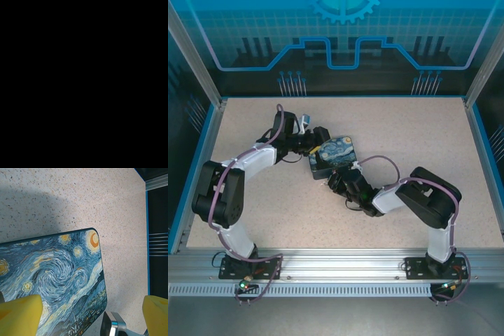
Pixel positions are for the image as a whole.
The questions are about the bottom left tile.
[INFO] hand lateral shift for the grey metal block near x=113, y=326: 1.1 inches to the right
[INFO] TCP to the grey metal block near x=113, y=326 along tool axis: 2.0 inches
